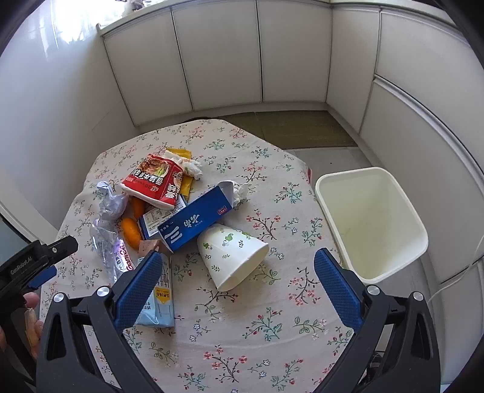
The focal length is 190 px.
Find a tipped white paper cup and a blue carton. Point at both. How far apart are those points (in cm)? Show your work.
Tipped white paper cup: at (233, 257), depth ~ 22.1 cm
Blue carton: at (194, 224), depth ~ 23.9 cm
Difference across the image ~ 6.5 cm
Depth difference = 23.9 - 22.1 = 1.8 cm
Distance = sqrt(difference across the image**2 + depth difference**2) = sqrt(6.5**2 + 1.8**2) = 6.7 cm
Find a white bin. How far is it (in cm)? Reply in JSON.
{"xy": [372, 224], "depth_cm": 40.6}
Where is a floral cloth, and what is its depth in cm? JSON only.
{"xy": [257, 332], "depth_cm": 19.2}
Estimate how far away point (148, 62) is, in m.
0.68
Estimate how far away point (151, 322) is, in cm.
16.3
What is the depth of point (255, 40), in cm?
65.9
